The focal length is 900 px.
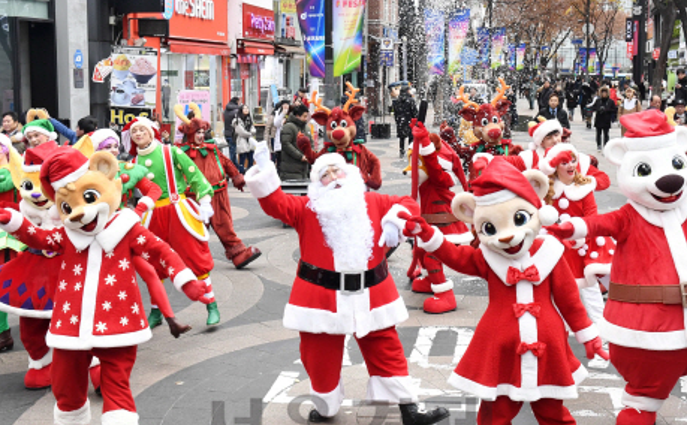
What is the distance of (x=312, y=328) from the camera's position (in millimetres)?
5323

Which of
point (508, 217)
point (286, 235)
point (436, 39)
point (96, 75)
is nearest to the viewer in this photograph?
point (508, 217)

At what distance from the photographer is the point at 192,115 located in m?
9.87

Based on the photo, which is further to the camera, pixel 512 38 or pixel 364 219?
pixel 512 38

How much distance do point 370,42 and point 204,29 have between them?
25.0 metres

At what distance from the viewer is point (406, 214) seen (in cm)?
481

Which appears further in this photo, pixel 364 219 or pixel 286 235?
pixel 286 235

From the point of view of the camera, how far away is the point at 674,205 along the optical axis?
5220mm

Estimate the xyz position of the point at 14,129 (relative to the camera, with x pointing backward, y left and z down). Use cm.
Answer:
(-1032, 378, -95)

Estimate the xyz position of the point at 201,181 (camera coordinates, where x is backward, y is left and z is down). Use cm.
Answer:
(-848, 134, -29)

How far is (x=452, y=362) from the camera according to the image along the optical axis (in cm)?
701

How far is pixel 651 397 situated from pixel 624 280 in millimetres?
728

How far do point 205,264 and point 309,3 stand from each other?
854 cm

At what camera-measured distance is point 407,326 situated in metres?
8.12

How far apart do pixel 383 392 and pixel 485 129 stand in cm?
457

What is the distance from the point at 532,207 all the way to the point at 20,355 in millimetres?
4642

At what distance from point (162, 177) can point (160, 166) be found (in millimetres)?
99

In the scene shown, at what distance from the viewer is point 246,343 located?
7632mm

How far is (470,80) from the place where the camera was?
37670 mm

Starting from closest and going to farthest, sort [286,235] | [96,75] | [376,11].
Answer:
[286,235], [96,75], [376,11]

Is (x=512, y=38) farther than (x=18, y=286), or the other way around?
(x=512, y=38)

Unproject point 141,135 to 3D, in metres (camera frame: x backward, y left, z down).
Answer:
(-8.27, 1.86, -0.71)

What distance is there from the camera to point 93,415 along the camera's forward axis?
6.00 m
